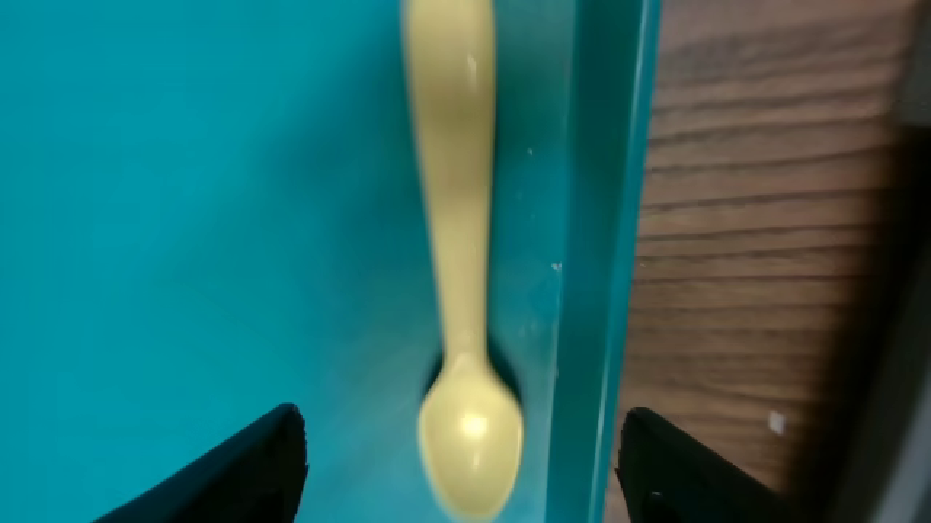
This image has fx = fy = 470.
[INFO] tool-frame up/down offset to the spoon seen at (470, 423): 4 centimeters down
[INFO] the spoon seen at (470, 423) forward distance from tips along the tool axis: 4 centimeters
